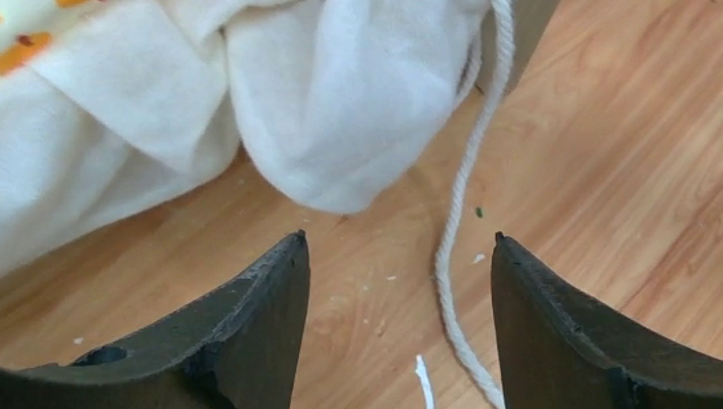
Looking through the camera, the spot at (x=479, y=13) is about 187 mm away.
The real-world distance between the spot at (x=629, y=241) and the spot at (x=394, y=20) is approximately 203 mm.
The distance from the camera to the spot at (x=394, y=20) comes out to 173 mm.
